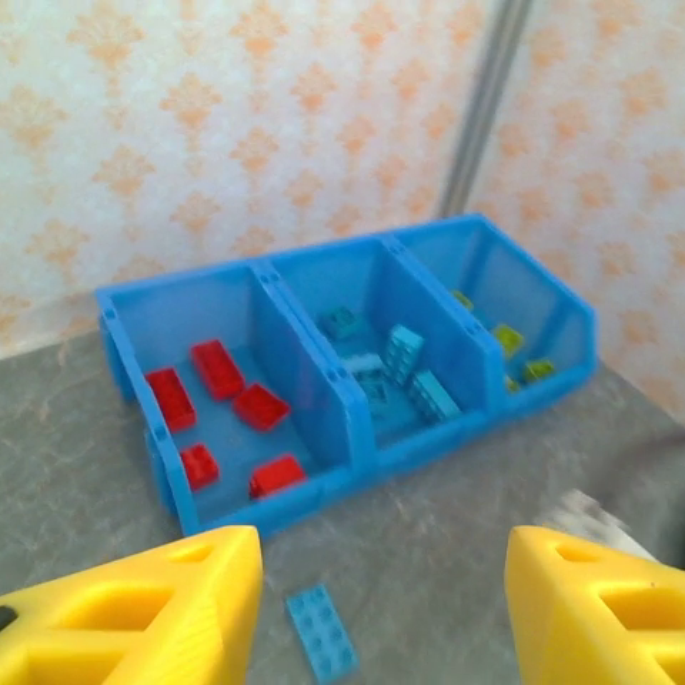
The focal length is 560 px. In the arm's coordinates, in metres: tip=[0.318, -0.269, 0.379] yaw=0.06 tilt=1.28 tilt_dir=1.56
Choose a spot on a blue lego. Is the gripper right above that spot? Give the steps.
Blue lego: pixel (333, 660)
Going straight down, the gripper lands: below the image
Offset right in the image ≈ 0.039 m
Offset up in the image ≈ 0.093 m
Image right, in the arm's axes = (cos(yaw), sin(yaw)) = (cos(0.06), sin(0.06)) = (0.998, 0.060)
Image up, in the arm's axes = (-sin(yaw), cos(yaw)) = (-0.060, 0.998)
Move = offset right × image right + offset up × image up = 0.039 × (0.998, 0.060) + 0.093 × (-0.060, 0.998) = (0.033, 0.095) m
Goal = tip + move = (0.318, -0.269) + (0.033, 0.095) = (0.351, -0.174) m
Distance to move = √(0.033² + 0.095²) = 0.101 m
Lined up (within 0.02 m)? 0.101 ≥ 0.02, so no
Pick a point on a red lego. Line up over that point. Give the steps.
Red lego: pixel (278, 474)
Going straight down, the gripper lands: below the image
Offset right in the image ≈ -0.019 m
Offset up in the image ≈ 0.231 m
Image right, in the arm's axes = (cos(yaw), sin(yaw)) = (cos(0.06), sin(0.06)) = (0.998, 0.060)
Image up, in the arm's axes = (-sin(yaw), cos(yaw)) = (-0.060, 0.998)
Move = offset right × image right + offset up × image up = -0.019 × (0.998, 0.060) + 0.231 × (-0.060, 0.998) = (-0.033, 0.229) m
Goal = tip + move = (0.318, -0.269) + (-0.033, 0.229) = (0.285, -0.040) m
Distance to move = √((-0.033)² + 0.229²) = 0.231 m
Lined up to begin with (within 0.02 m)? 0.231 ≥ 0.02, so no
